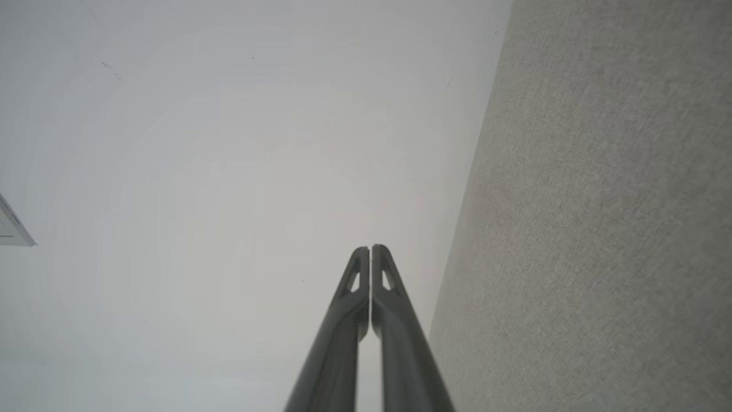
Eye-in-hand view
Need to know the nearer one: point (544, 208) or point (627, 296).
Point (627, 296)
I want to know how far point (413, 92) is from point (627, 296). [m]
0.411 meters
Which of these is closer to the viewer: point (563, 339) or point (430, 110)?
Point (563, 339)
